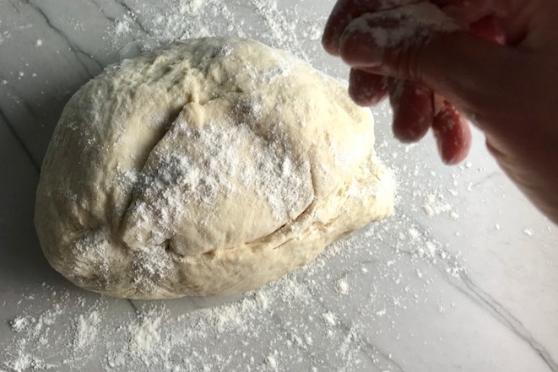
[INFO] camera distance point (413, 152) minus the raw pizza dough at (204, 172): 12.0 cm
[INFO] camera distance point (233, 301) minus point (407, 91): 10.6 cm
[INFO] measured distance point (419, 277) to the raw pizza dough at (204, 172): 17.9 cm
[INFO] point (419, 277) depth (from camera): 55.3 cm
